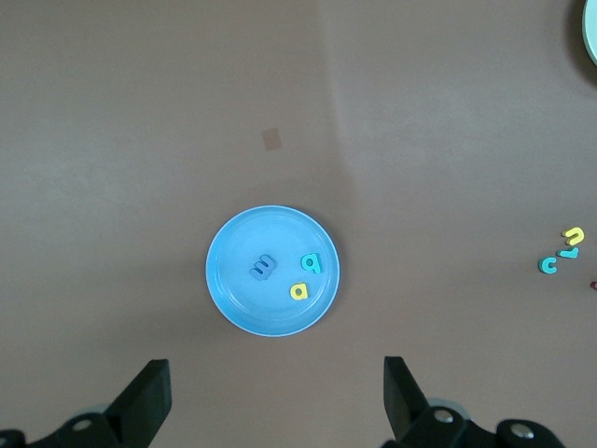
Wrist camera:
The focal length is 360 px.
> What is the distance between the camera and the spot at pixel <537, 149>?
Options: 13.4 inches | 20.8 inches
20.8 inches
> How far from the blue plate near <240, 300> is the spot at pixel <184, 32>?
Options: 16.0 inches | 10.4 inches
16.0 inches
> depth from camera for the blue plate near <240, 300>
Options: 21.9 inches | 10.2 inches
21.9 inches
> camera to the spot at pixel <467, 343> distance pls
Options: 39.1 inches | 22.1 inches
22.1 inches
